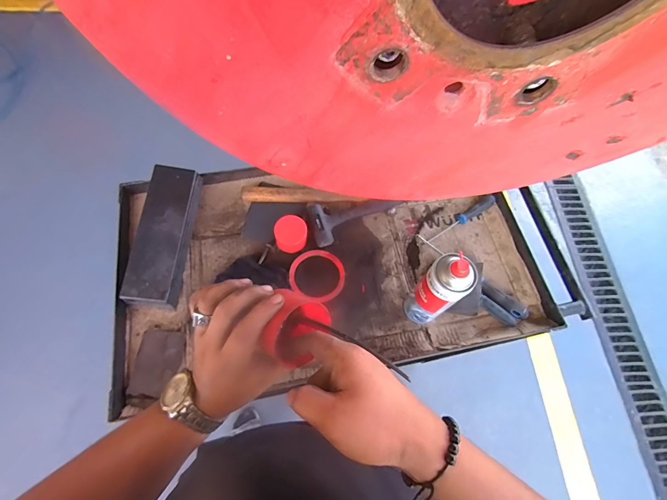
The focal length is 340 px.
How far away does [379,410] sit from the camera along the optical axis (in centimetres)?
23.9

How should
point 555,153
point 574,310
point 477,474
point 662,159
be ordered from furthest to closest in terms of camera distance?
point 662,159 > point 574,310 > point 477,474 > point 555,153

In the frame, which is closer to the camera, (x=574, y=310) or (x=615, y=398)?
(x=574, y=310)

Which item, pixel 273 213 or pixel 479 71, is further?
pixel 273 213

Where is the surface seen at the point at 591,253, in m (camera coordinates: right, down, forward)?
(1.221, 0.016, 1.594)

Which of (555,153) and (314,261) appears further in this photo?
(314,261)

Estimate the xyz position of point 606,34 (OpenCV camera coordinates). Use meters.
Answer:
(0.102, -0.080, 0.126)

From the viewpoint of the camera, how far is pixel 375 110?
0.152m

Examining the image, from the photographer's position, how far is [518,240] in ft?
2.330

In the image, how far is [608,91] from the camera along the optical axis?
0.496ft

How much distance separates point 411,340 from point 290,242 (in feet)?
0.983

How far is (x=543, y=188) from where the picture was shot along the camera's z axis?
1707mm

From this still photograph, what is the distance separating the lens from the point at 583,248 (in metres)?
1.619

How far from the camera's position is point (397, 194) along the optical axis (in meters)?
0.223

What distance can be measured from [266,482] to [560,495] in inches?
55.29

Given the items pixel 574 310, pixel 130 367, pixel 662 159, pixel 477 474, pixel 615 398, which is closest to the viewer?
pixel 477 474

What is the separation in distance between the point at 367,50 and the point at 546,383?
1.593 metres

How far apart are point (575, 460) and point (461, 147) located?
155.1 cm

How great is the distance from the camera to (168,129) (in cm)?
233.0

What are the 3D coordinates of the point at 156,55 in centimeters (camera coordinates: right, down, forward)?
(-6.5, -7.2, 12.4)

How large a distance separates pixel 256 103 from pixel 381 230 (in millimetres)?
600

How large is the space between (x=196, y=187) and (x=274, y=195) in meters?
0.158

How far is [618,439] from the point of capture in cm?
131.8
